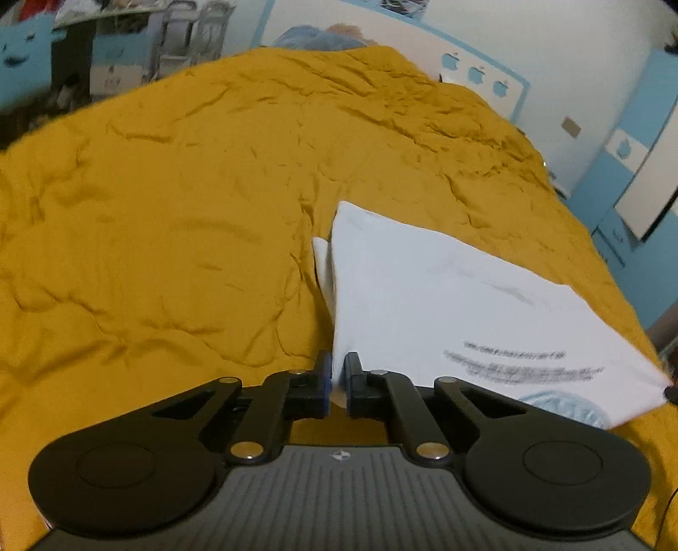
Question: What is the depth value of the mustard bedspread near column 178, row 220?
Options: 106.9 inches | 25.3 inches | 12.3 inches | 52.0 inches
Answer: 12.3 inches

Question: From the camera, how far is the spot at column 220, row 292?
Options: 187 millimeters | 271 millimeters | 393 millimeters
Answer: 271 millimeters

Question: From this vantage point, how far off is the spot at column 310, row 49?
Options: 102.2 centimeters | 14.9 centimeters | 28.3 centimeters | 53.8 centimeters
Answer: 102.2 centimeters

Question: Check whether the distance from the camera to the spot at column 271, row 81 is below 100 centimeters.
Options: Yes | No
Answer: Yes

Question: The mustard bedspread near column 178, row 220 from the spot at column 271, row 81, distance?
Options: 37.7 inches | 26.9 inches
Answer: 26.9 inches

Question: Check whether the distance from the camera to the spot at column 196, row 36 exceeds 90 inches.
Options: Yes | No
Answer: No

